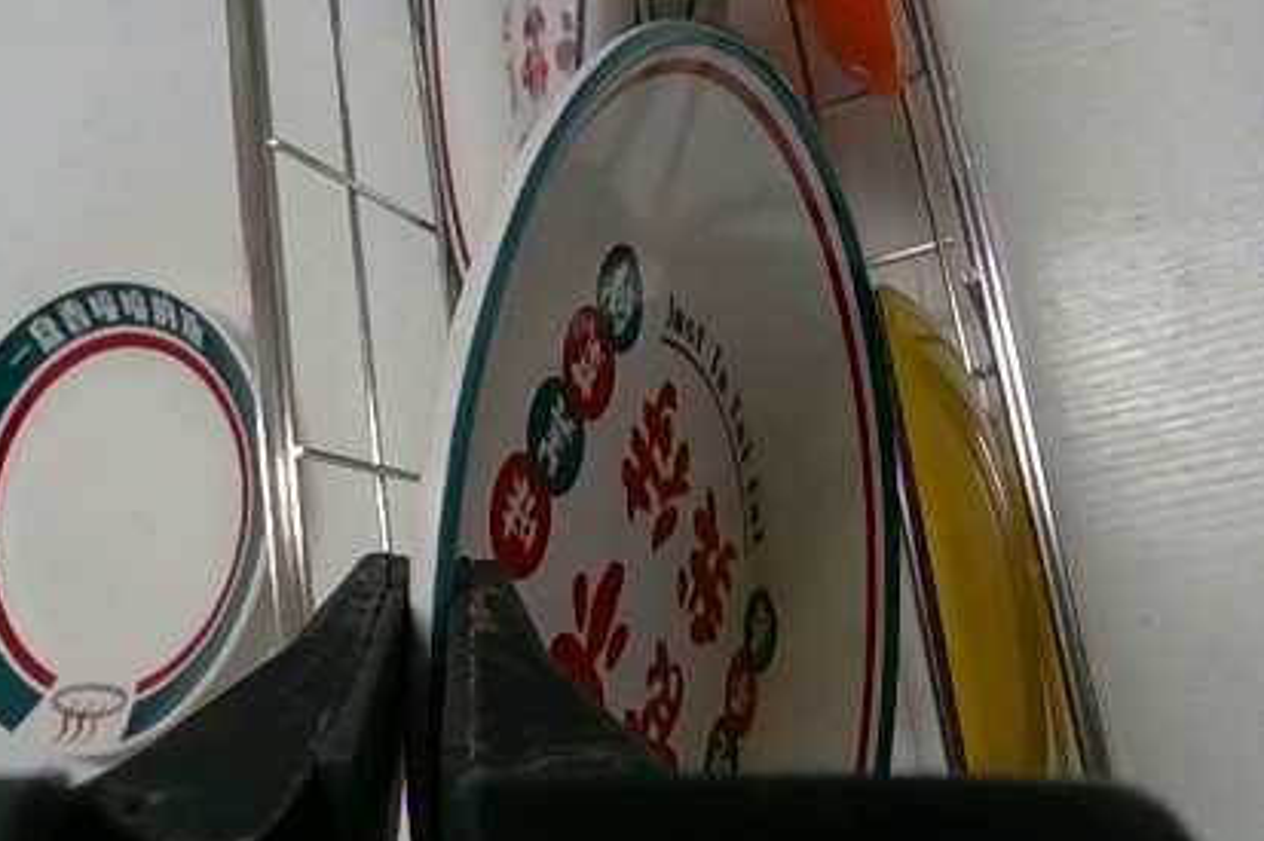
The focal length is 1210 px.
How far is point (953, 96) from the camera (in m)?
0.38
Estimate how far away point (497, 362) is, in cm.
15.7
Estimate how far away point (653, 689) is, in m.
0.20
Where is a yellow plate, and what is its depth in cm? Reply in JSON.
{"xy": [999, 637], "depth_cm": 20.8}
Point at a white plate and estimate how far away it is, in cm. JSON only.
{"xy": [93, 512], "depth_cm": 52.1}
